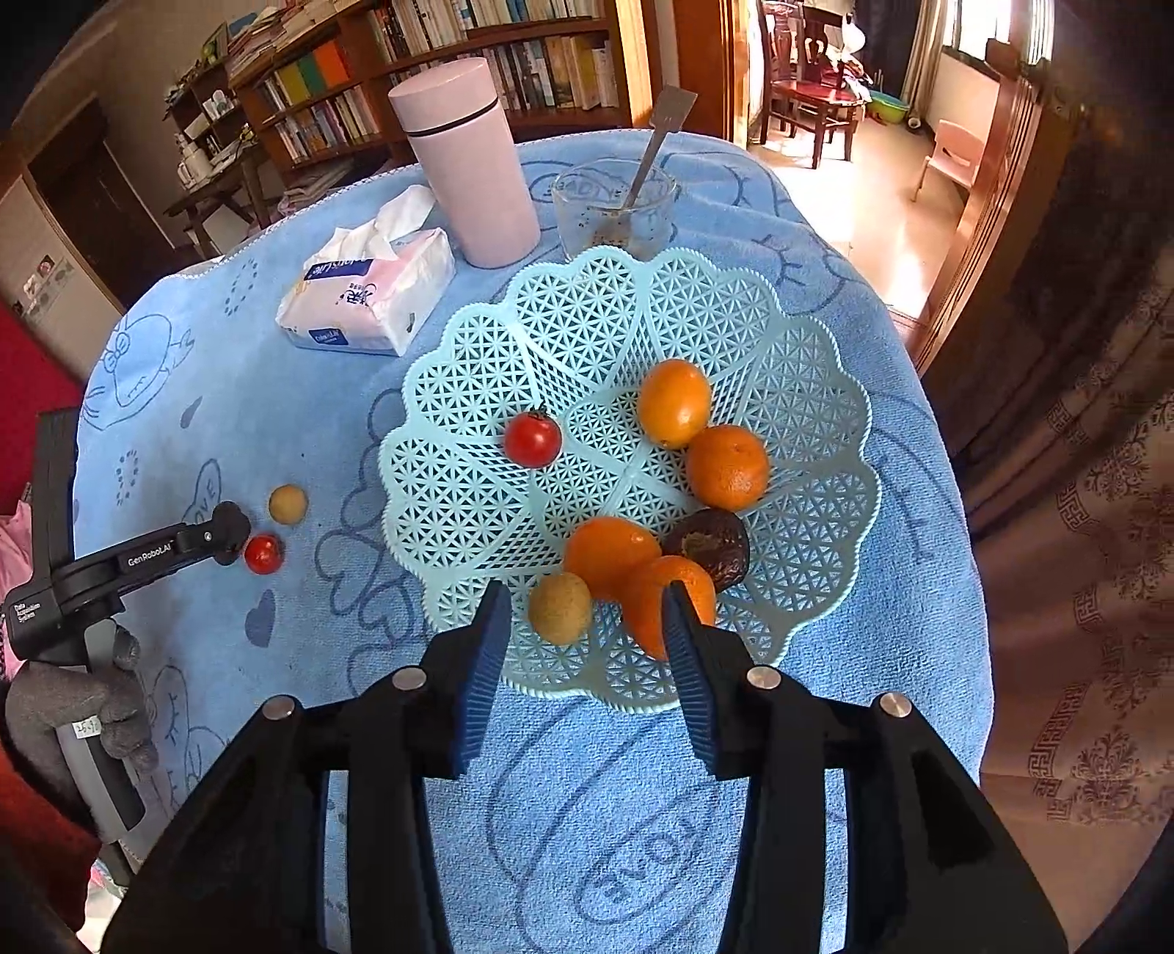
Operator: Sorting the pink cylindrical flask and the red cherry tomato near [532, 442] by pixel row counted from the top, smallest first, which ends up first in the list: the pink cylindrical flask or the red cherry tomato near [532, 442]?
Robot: the pink cylindrical flask
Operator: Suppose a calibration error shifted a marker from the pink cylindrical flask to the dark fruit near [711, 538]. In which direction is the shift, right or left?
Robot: right
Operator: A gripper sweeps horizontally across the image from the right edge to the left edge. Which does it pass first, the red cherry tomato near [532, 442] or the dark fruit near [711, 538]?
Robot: the dark fruit
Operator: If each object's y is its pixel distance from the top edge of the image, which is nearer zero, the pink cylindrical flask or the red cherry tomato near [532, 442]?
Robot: the pink cylindrical flask
